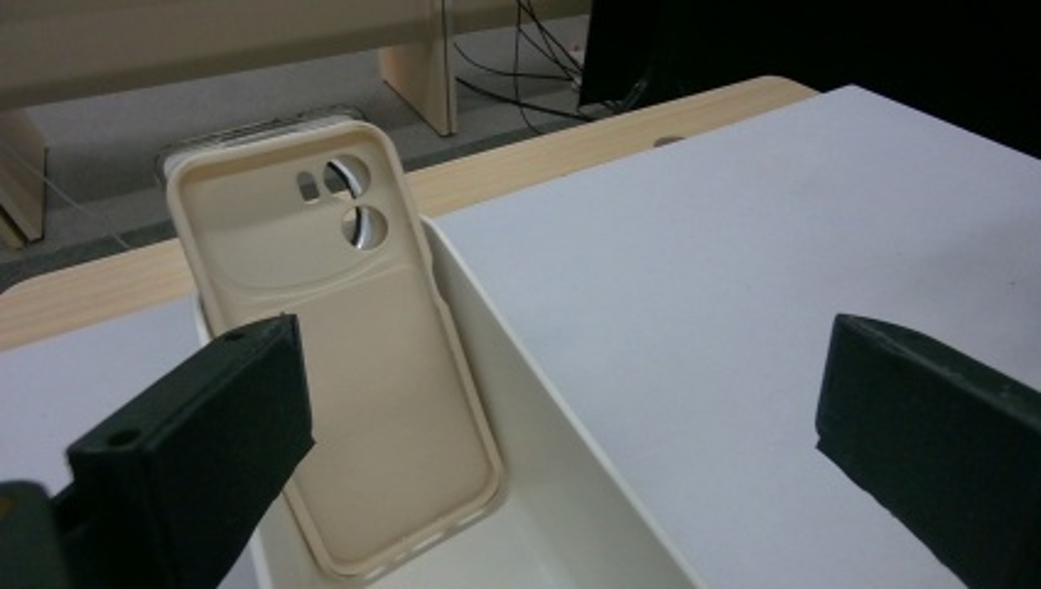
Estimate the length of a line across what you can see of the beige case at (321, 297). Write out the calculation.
Physical size ≈ 17.3 cm
Opposite edges: (267, 138), (408, 552)
Size in the image = √((408 - 267)² + (552 - 138)²) = 437 px
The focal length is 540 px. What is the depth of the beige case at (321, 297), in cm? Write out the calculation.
Distance from the camera = focal length · physical size / size in the image = 540 · 17.3 / 437 = 21.4 cm
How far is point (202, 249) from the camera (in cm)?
19.3
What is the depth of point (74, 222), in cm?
146.0
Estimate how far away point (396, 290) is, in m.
0.227
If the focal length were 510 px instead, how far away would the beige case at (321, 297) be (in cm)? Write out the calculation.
Distance from the camera = focal length · physical size / size in the image = 510 · 17.3 / 437 = 20.2 cm
